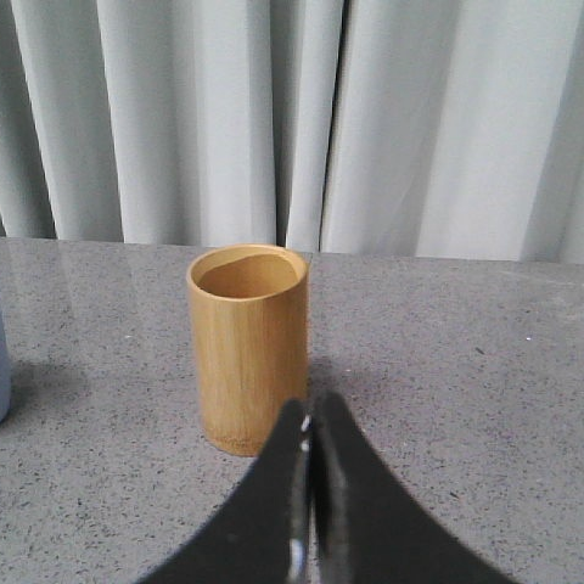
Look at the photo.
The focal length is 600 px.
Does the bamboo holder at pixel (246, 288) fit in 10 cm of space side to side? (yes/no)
Yes.
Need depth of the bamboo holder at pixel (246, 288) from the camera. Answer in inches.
Roughly 17.4 in.
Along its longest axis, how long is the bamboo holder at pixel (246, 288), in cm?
It's 14.7 cm long.
